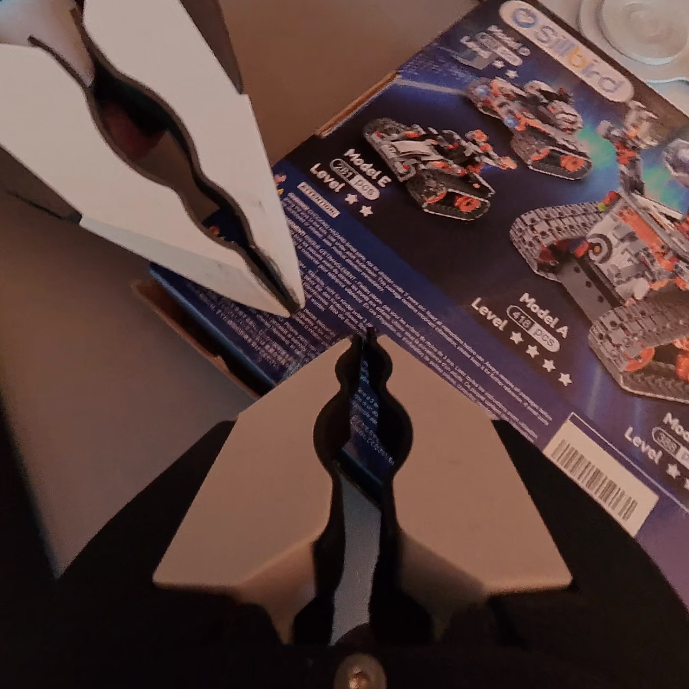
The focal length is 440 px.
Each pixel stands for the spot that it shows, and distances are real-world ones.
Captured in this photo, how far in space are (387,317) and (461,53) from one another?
0.133 meters

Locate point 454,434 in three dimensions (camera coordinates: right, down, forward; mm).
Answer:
(24, 19, 89)

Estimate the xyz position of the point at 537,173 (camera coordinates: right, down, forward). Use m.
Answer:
(0.082, -0.070, 0.184)

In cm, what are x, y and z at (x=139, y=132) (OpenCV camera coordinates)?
(-6.6, -6.8, 15.5)

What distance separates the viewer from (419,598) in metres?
0.070

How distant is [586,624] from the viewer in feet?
0.177

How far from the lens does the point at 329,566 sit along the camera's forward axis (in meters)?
0.070

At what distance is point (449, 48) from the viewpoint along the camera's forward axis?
8.06 inches

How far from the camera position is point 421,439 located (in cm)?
8.8

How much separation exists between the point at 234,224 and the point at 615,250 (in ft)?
0.482

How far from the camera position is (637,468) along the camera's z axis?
5.63 inches

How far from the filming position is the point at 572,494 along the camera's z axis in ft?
0.242

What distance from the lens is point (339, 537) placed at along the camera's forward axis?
0.074 meters

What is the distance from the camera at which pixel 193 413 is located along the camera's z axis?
199 millimetres
